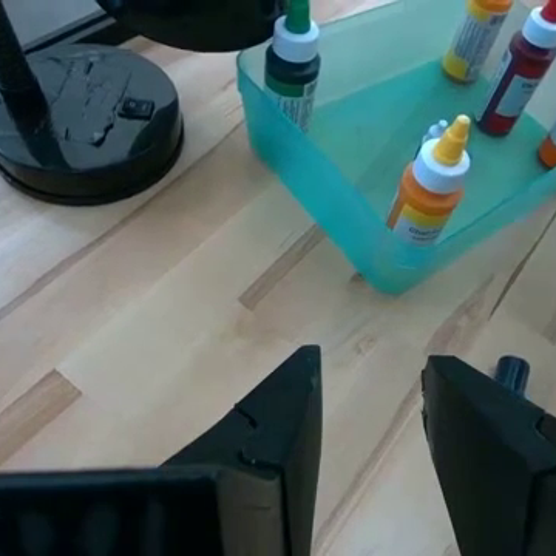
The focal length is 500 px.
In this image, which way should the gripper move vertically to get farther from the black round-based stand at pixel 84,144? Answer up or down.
down
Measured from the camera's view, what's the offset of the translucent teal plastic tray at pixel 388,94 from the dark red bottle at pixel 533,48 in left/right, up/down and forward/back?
left: 9 cm, down: 1 cm and forward: 7 cm
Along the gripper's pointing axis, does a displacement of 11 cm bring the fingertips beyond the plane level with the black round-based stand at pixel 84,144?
no
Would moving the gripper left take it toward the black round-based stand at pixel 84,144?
yes
